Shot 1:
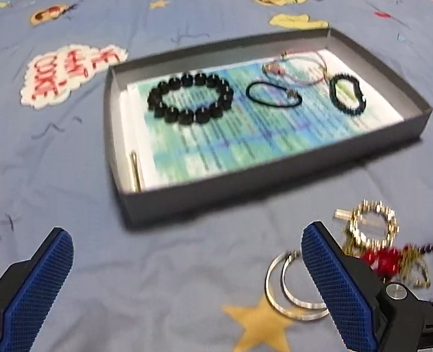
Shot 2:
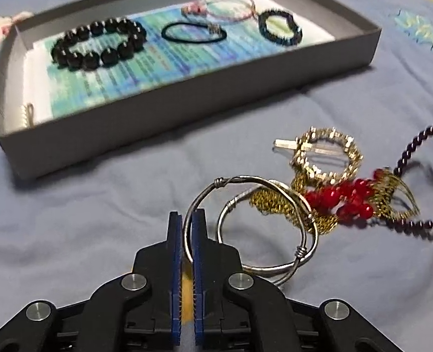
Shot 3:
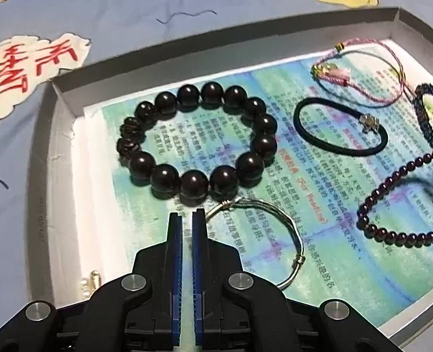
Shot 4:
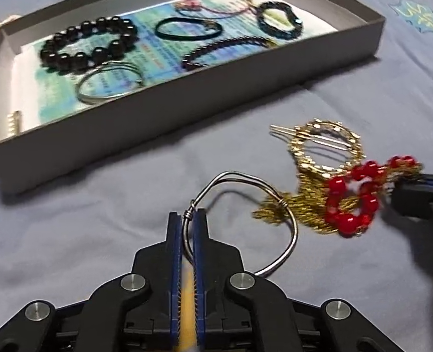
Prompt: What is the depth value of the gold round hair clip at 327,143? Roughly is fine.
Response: Close to 16 cm.

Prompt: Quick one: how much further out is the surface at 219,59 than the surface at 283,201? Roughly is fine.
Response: The surface at 219,59 sits 8 cm further back.

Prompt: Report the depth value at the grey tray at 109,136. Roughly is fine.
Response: It's 14 cm away.

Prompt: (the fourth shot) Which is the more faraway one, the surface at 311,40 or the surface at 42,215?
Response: The surface at 311,40 lies farther out.

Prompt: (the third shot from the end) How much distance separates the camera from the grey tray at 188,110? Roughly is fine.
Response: Roughly 17 cm.

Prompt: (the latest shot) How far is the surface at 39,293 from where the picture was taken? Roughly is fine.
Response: The camera is 11 cm from the surface at 39,293.

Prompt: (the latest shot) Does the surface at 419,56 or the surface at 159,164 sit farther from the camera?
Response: My answer is the surface at 419,56.

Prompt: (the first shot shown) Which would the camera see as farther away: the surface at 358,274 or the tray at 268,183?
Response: I think the tray at 268,183.

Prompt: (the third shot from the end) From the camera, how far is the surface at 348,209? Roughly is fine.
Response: The camera is 14 cm from the surface at 348,209.

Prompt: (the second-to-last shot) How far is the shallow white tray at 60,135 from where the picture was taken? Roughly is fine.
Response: About 16 cm.

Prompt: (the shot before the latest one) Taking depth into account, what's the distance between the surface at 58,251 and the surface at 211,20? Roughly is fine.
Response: My estimate is 23 cm.

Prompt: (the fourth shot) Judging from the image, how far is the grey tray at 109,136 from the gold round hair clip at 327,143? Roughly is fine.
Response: Estimated: 11 cm.

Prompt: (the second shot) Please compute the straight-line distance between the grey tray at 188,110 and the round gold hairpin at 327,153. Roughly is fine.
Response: About 8 cm, straight-line.

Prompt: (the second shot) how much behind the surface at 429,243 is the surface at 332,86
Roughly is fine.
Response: 8 cm more distance.

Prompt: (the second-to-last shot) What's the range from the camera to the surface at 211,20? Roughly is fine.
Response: Looks like 25 cm.

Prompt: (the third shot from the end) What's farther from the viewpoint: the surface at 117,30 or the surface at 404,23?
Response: Farther: the surface at 404,23

